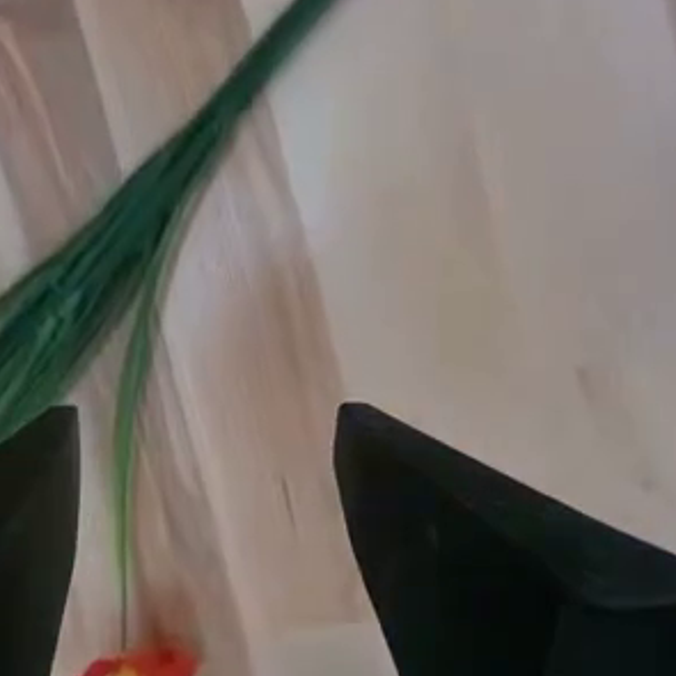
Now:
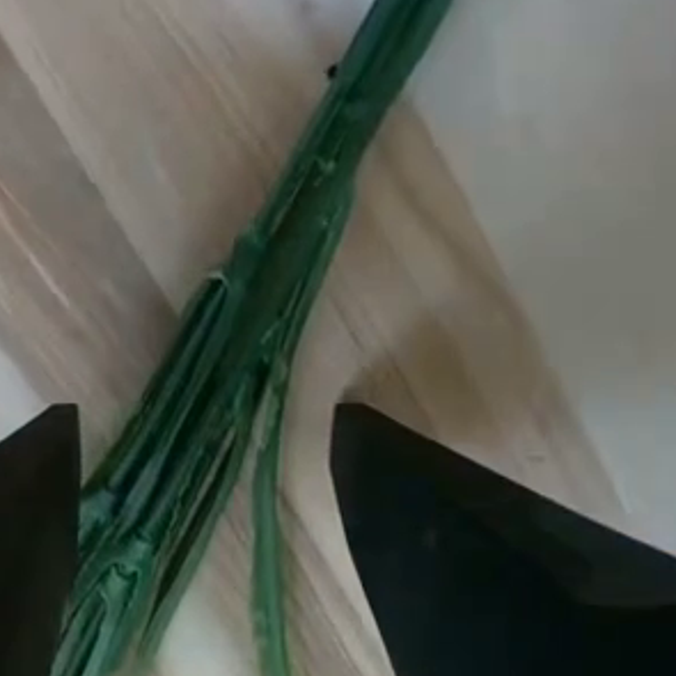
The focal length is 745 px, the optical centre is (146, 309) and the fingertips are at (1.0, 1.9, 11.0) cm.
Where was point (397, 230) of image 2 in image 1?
[256, 175]
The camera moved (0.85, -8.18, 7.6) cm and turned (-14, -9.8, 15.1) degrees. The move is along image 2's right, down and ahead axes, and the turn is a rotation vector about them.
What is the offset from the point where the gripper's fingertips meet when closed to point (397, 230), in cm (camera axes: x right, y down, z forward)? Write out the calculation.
In image 1: (256, 175)
Lens distortion: small
Corrected for the turn = (256, 175) rotated by (14, 9.8, -15.1) degrees = (335, -80)
Parallax in y = -80 − 230 = -310 px
Pixels from centre = -80 − 309 = -389 px
Depth = (focal length × move down − pixels from centre × move ahead) / parallax = (745 × (-8.18) − (-389) × 7.6) / (-310) = (-6094.1 − (-2956.4)) / (-310) = -3137.7 / (-310) = 10.1 cm
Right of the camera = (x − centre x) × depth / focal length = (397 − 146) × 10.1 / 745 = 3.4 cm
Down from the camera = (y − centre y) × depth / focal length = (230 − 309) × 10.1 / 745 = -1.1 cm
From the fingertips = (right, down, depth) − fingertips = (3.4, -1.1, 10.1) − (1.0, 1.9, 11.0) = (2.4, -3.0, -0.9) cm
Between the fingers? no
